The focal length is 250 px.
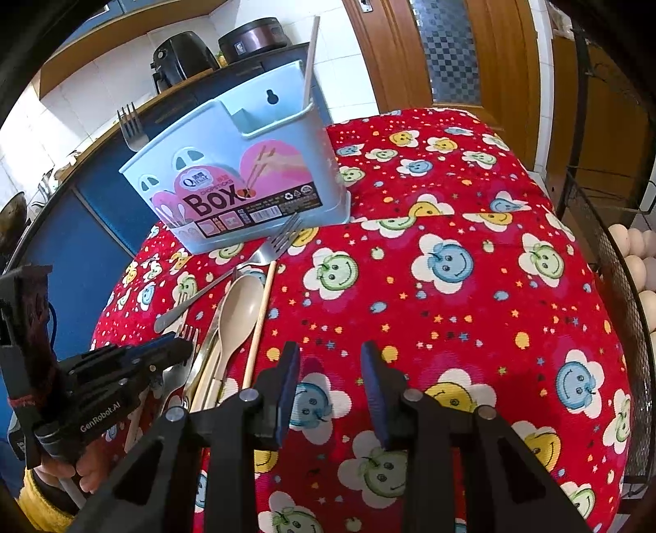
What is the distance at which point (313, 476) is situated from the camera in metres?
0.100

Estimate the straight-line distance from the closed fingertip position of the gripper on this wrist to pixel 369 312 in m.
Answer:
0.035

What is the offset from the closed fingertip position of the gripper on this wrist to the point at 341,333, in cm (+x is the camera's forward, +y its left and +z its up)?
(1.6, -0.6, 0.8)

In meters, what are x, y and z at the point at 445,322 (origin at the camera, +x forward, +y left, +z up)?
(0.125, -0.063, -0.021)

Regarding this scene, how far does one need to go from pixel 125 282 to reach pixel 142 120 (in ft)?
1.644

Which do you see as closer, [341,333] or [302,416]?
[302,416]

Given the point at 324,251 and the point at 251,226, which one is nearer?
the point at 324,251

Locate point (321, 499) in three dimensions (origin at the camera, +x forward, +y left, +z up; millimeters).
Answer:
(91, 4, -107)

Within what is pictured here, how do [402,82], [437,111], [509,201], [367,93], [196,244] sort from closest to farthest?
[509,201], [196,244], [437,111], [402,82], [367,93]

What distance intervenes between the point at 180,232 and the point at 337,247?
0.171 meters

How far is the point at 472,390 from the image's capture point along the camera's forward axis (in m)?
0.099

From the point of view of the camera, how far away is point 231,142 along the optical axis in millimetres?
144

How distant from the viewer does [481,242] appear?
0.140 metres

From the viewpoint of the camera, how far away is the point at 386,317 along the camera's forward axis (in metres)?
0.141

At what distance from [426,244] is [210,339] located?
6.46 inches

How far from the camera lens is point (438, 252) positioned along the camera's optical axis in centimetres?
14.7

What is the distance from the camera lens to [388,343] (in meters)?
0.131

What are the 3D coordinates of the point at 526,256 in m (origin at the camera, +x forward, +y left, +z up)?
(0.127, -0.129, 0.018)

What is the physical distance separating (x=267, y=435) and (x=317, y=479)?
0.212 feet

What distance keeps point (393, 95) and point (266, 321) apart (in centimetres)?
131.1

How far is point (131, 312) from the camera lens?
234 mm

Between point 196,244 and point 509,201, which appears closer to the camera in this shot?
point 509,201

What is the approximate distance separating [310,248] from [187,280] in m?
0.129

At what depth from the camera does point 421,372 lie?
115 mm

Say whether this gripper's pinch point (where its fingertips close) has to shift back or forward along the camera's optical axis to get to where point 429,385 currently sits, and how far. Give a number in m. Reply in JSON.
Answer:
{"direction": "back", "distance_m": 0.020}

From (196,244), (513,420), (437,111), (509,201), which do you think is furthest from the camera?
(437,111)

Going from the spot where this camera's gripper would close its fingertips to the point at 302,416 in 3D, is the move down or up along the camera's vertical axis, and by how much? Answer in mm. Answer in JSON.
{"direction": "down", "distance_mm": 35}
